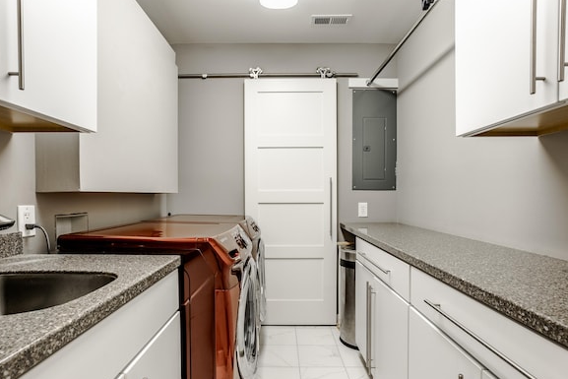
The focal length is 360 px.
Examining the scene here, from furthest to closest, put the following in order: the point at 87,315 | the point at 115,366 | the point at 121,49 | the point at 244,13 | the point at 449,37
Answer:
the point at 244,13, the point at 449,37, the point at 121,49, the point at 115,366, the point at 87,315

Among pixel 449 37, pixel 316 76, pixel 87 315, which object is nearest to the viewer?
pixel 87 315

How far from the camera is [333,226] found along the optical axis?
3121 mm

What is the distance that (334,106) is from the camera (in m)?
3.09

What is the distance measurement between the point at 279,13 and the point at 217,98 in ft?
3.02

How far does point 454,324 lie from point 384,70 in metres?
2.59

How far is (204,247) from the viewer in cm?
143

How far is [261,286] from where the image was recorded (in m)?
2.58

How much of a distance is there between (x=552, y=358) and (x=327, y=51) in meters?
2.93

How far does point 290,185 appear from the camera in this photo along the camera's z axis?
3.10 m

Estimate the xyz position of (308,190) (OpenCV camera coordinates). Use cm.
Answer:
(21, 1, 311)

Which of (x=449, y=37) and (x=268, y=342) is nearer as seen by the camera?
(x=449, y=37)

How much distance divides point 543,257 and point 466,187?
26.8 inches

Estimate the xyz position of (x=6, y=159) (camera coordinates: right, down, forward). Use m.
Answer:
(-1.05, -0.11, 1.34)

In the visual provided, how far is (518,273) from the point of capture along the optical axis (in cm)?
111

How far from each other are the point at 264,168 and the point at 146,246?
1.76 meters

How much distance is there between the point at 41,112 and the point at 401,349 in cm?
163

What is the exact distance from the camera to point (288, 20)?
8.92 feet

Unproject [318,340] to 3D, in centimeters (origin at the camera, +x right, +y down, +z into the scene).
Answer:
(27, 118, 279)

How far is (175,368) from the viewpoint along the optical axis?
1314 mm

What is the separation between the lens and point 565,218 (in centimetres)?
133

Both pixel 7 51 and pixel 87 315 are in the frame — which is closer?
pixel 87 315

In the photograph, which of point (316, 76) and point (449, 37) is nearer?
point (449, 37)
